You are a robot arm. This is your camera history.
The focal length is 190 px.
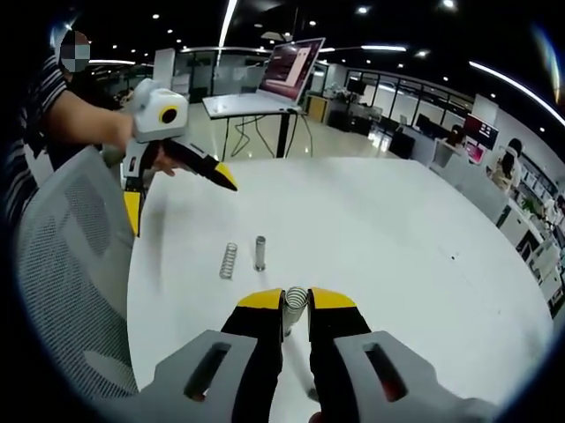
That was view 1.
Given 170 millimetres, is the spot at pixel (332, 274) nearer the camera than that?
No.
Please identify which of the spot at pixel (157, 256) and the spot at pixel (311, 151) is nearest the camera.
The spot at pixel (157, 256).
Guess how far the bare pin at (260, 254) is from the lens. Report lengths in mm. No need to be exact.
222 millimetres.
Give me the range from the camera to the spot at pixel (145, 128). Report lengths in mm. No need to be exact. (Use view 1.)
161 millimetres.
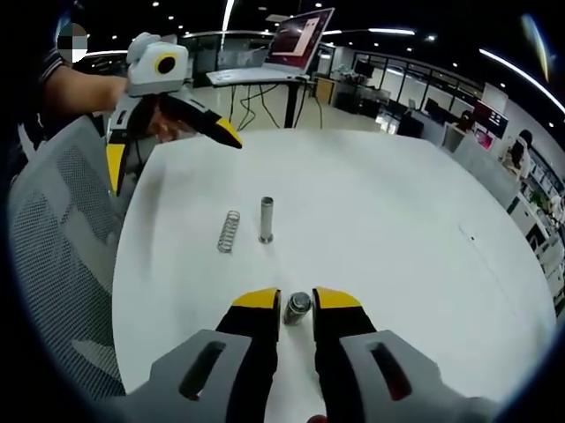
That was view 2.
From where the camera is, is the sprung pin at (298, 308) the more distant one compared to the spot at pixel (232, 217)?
No.
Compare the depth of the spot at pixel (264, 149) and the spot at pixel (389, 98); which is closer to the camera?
The spot at pixel (264, 149).
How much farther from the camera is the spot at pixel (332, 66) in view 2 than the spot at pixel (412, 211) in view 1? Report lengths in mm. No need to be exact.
3649 millimetres.
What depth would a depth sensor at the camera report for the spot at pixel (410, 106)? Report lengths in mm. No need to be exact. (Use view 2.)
3485 millimetres.
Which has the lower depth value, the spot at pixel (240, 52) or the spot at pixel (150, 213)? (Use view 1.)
The spot at pixel (150, 213).
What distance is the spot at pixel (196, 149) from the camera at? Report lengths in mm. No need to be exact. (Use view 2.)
364 millimetres.
